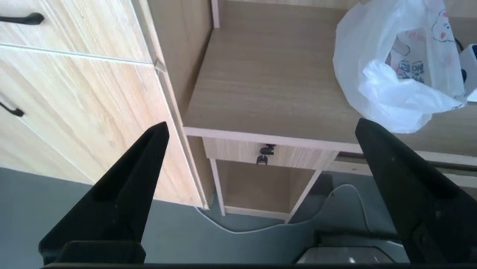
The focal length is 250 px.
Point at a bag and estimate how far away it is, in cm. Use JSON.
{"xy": [396, 63], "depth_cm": 56.0}
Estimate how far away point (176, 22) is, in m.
0.439
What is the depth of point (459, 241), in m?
0.071
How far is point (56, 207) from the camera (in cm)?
111.7
